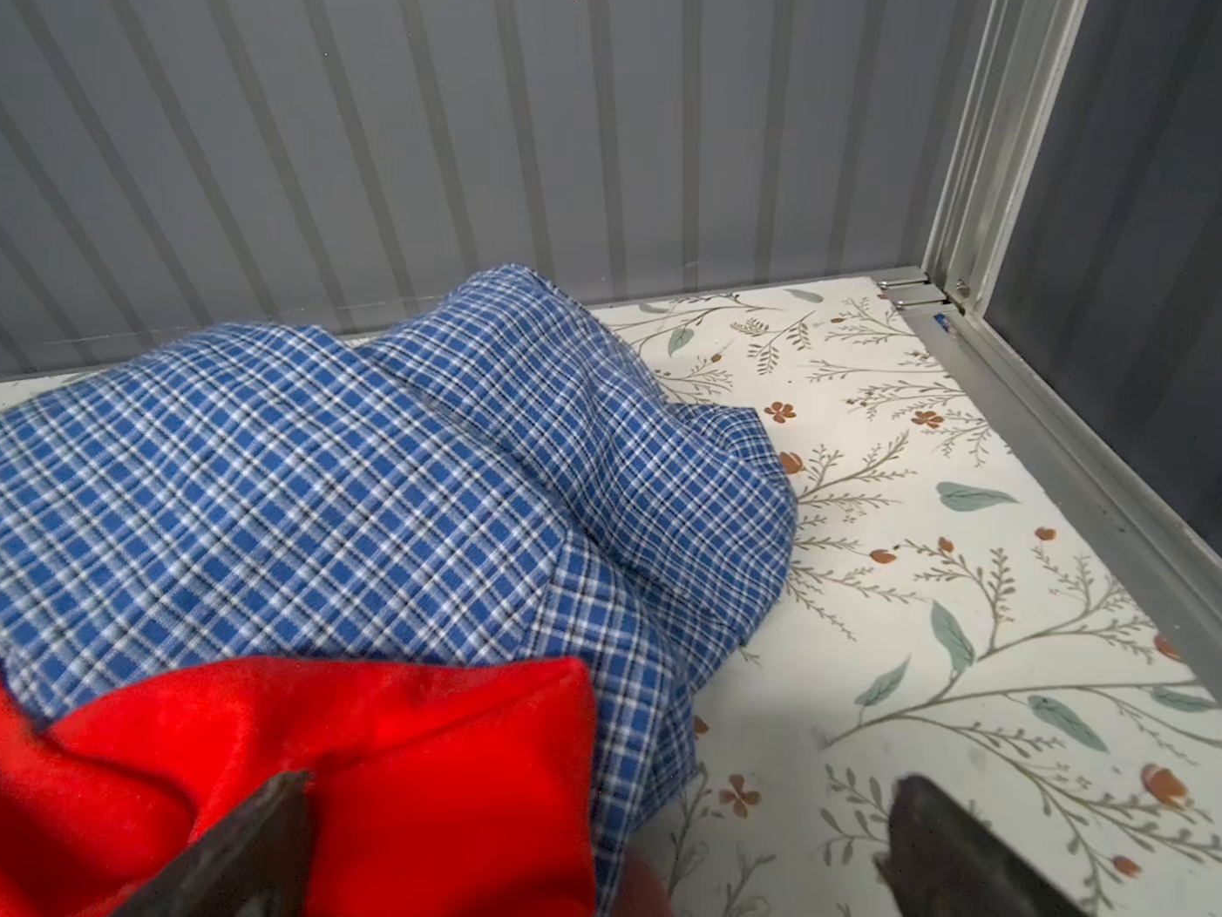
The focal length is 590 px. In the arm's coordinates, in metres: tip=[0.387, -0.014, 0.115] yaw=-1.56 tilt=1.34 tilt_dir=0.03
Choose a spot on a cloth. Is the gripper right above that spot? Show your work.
Cloth: at (451, 493)
Going straight down, the gripper lands at: (612, 893)
Gap right in the picture ~ -0.031 m
Gap up in the picture ~ 0.060 m
Picture right, in the arm's axes = (cos(yaw), sin(yaw)) = (cos(-1.56), sin(-1.56)) = (0.011, -1.000)
Picture up, in the arm's axes = (-sin(yaw), cos(yaw)) = (1.000, 0.011)
Move = gap right * picture right + gap up * picture up = -0.031 * (0.011, -1.000) + 0.060 * (1.000, 0.011) = (0.060, 0.032) m
New position = tip + move = (0.387, -0.014) + (0.060, 0.032) = (0.447, 0.018) m
Distance to move = sqrt(0.060**2 + 0.032**2) = 0.068 m
Lined up (within 0.02 m)? 0.068 >= 0.02, so no
